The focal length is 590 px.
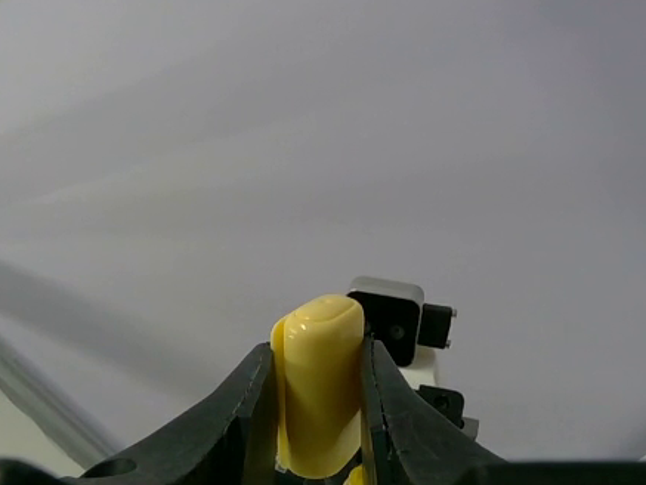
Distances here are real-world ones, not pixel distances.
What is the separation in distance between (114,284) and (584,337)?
1.859ft

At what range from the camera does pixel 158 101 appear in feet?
2.250

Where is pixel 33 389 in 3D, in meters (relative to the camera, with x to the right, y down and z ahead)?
(-0.392, 0.199, 0.787)

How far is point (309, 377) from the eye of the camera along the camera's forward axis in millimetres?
128

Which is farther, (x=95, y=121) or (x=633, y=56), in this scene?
(x=95, y=121)

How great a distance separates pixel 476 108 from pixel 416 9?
0.118 metres

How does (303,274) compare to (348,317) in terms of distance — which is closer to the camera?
(348,317)

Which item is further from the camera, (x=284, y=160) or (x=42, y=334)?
(x=42, y=334)

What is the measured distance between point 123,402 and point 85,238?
0.224m

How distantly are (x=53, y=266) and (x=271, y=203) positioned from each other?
0.307 metres

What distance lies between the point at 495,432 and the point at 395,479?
669mm

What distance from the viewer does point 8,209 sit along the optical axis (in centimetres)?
75.7

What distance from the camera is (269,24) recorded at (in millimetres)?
644

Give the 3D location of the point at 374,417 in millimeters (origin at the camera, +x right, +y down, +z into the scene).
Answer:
(9, 29, 95)

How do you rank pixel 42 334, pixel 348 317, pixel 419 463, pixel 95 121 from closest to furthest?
pixel 419 463
pixel 348 317
pixel 95 121
pixel 42 334

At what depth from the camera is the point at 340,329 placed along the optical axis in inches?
5.16

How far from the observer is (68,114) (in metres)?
0.714

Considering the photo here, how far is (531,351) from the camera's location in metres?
0.646

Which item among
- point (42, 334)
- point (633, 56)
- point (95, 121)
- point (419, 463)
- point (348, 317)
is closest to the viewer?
point (419, 463)

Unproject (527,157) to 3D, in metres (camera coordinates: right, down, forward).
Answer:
(0.214, -0.089, 0.611)

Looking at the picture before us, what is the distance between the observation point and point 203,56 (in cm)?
66.6

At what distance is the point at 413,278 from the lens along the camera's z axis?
2.162 feet

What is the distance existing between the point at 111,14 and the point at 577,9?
0.500 meters
